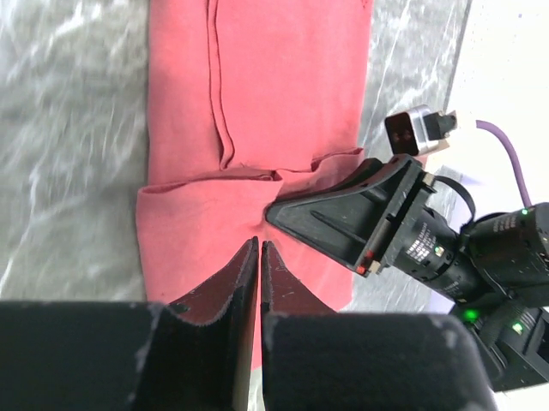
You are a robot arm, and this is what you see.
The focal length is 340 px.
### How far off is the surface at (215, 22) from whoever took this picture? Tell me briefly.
Seen from the camera, the surface at (215, 22) lies at a depth of 0.208 meters.

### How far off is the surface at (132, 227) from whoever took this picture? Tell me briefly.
Seen from the camera, the surface at (132, 227) lies at a depth of 0.212 meters.

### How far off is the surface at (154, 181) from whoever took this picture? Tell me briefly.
Seen from the camera, the surface at (154, 181) lies at a depth of 0.209 meters.

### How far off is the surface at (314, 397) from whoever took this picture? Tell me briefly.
Seen from the camera, the surface at (314, 397) lies at a depth of 0.029 meters.

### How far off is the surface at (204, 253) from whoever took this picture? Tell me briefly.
Seen from the camera, the surface at (204, 253) lies at a depth of 0.236 meters.

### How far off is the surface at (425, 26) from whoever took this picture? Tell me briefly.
Seen from the camera, the surface at (425, 26) lies at a depth of 0.403 meters.

